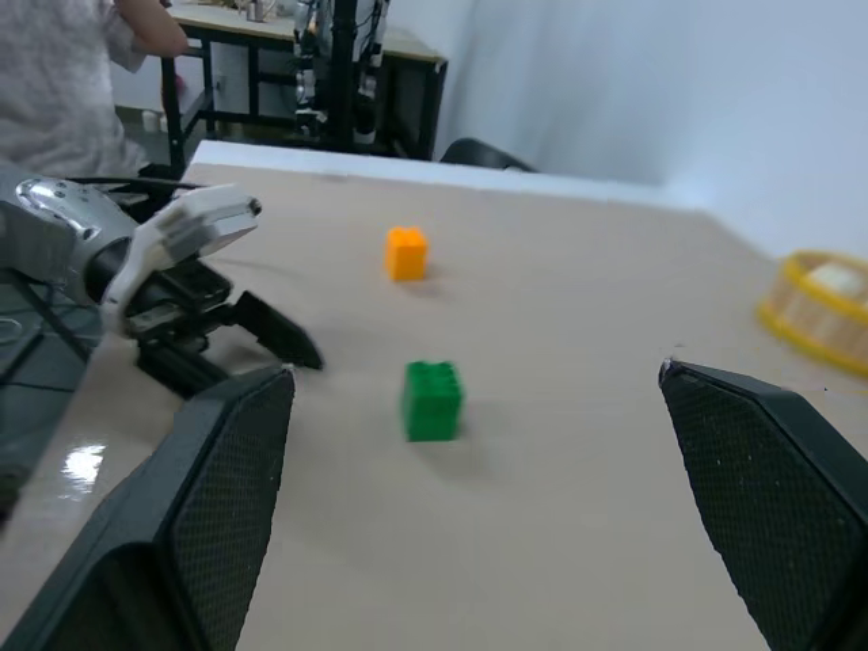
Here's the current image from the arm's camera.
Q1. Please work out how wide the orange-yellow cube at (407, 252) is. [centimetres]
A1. 3.6 cm

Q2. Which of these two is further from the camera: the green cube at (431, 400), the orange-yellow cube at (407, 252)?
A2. The orange-yellow cube

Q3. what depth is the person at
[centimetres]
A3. 98.8 cm

